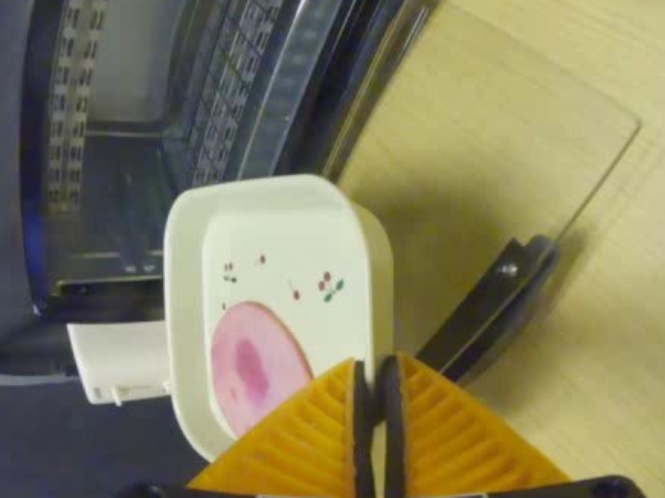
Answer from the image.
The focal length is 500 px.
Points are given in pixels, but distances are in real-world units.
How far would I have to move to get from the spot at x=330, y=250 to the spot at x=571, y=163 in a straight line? 11.4 centimetres
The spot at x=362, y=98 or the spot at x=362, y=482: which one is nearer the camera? the spot at x=362, y=482
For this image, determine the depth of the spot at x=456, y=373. 20.7 centimetres
